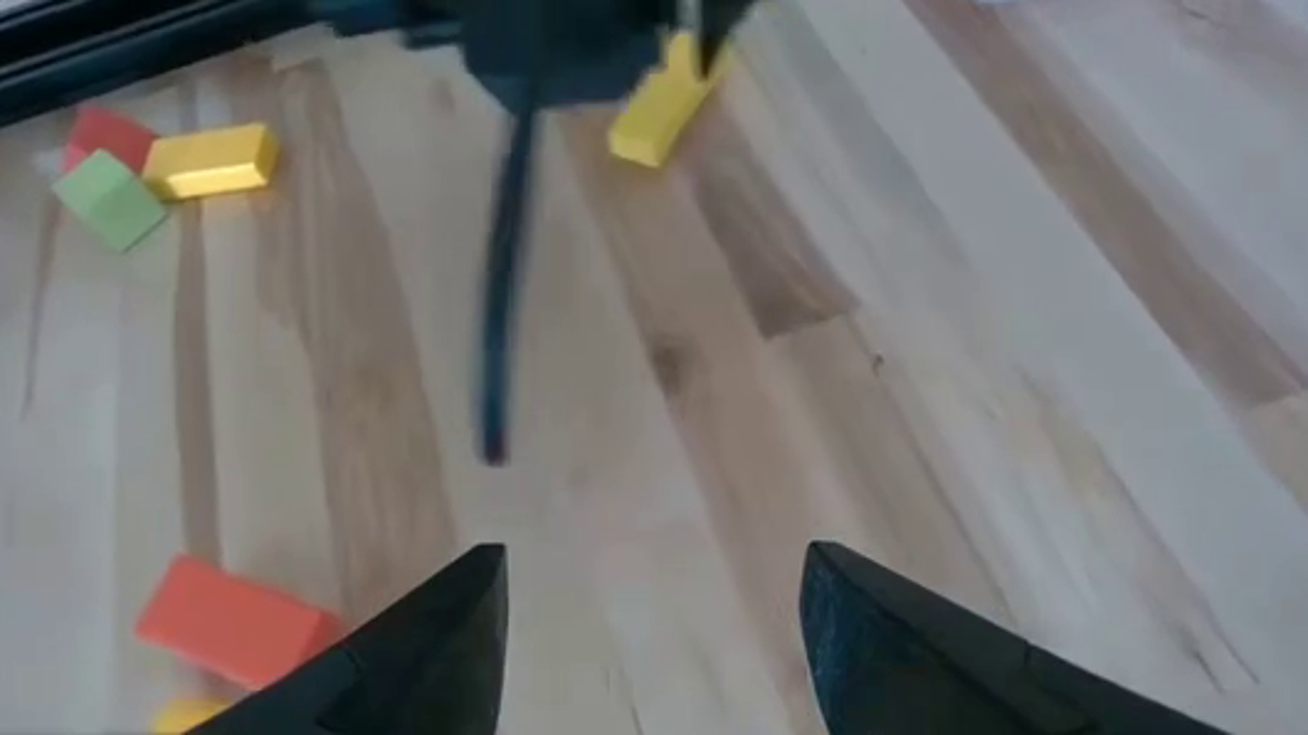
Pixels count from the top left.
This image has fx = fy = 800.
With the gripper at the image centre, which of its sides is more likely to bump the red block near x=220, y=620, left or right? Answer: left
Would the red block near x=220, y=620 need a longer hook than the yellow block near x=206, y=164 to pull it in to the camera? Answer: no
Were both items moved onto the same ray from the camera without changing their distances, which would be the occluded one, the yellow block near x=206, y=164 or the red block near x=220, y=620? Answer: the yellow block
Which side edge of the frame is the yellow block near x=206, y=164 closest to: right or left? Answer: left
